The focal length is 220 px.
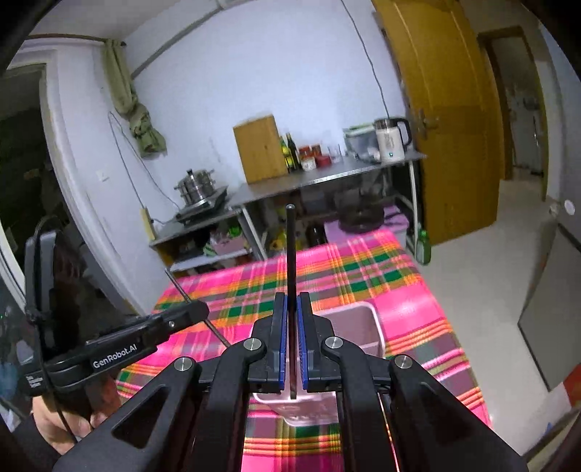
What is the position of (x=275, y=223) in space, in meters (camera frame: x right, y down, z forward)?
(-0.099, -0.152, 1.628)

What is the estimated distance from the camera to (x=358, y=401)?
0.049 meters

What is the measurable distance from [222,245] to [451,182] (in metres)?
1.592

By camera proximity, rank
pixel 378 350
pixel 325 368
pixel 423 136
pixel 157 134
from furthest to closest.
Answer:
1. pixel 157 134
2. pixel 423 136
3. pixel 378 350
4. pixel 325 368

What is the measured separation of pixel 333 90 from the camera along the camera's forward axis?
4.155 ft

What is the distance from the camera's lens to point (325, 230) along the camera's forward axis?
150.3 cm

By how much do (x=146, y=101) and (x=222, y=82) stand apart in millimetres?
673

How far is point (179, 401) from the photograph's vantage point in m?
0.049

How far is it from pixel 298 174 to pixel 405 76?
94.7 cm

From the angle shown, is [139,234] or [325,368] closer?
[325,368]

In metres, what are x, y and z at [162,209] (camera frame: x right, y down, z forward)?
(-0.997, -0.273, 1.548)

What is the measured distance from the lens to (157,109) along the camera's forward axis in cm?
131.1

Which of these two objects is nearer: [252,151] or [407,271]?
[407,271]

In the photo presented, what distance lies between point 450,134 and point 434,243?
0.807 m

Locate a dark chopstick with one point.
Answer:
(290, 250)

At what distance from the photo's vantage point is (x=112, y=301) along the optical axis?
170.0cm

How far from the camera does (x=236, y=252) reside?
1384mm

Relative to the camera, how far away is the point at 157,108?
4.280ft
